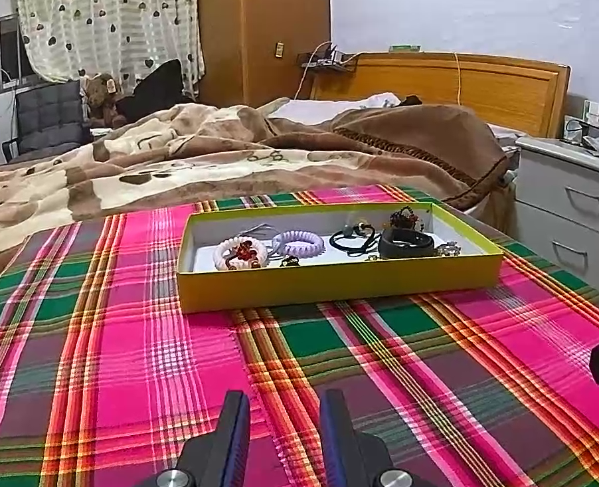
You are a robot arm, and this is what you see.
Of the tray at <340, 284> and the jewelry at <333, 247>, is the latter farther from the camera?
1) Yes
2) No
1) Yes
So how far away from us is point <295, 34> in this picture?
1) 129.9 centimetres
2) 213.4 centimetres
2) 213.4 centimetres
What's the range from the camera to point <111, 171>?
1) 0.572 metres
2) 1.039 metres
2) 1.039 metres
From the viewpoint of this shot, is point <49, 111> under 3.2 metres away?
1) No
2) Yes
2) Yes
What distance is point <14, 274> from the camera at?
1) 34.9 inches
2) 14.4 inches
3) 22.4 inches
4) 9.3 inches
2) 14.4 inches
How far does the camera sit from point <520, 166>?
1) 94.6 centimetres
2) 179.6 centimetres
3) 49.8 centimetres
1) 94.6 centimetres
